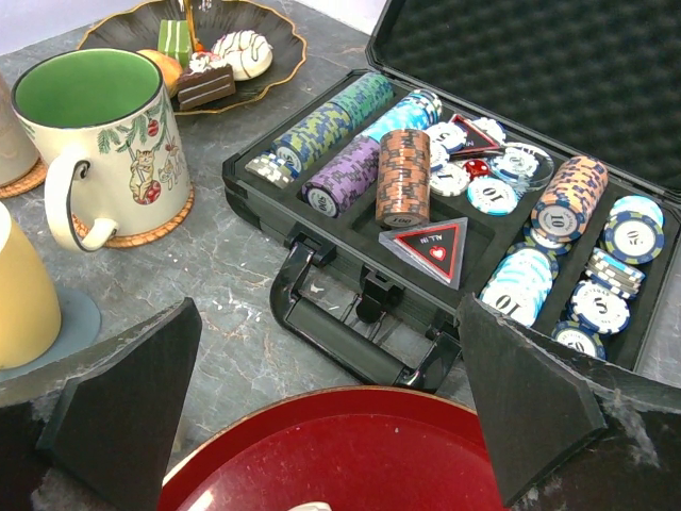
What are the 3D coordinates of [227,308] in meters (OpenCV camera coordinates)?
(-0.087, 0.040, 0.351)

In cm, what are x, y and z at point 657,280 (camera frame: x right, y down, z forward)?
(22.8, 1.8, 33.3)

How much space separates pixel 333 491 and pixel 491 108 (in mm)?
361

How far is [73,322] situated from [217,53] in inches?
12.89

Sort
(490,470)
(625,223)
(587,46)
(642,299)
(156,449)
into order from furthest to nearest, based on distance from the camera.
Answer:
(587,46)
(625,223)
(642,299)
(490,470)
(156,449)

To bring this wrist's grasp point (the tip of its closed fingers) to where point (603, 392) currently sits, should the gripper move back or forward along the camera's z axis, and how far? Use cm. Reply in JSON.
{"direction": "back", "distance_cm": 7.4}

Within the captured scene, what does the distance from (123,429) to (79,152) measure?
0.873 feet

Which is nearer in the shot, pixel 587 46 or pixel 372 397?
pixel 372 397

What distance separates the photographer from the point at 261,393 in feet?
1.027

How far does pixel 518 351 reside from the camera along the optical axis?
10.3cm

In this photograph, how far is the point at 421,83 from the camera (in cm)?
45.5

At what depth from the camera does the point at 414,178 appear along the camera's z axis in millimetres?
336

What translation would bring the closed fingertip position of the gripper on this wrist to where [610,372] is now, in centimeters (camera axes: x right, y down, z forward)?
(5.5, 0.5, -6.2)

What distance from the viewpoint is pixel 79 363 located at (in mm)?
91

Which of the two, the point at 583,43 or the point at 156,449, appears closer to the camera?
the point at 156,449

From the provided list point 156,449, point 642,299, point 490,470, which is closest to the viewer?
point 156,449

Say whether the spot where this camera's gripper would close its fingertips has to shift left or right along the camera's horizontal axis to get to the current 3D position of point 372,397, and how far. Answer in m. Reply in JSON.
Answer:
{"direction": "right", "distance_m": 0.025}

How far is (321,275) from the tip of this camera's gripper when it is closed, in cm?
22.5

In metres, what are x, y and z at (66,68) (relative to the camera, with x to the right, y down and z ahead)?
(-0.209, -0.142, 0.345)

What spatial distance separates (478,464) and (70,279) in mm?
328

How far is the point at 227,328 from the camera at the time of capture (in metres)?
0.341

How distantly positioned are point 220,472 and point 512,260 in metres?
0.245

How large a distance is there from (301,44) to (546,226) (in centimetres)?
34.3

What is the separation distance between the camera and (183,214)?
0.400 meters

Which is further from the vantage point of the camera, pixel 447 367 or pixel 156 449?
pixel 447 367

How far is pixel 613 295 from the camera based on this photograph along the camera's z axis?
12.85 inches

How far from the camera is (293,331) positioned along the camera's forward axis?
0.329 m
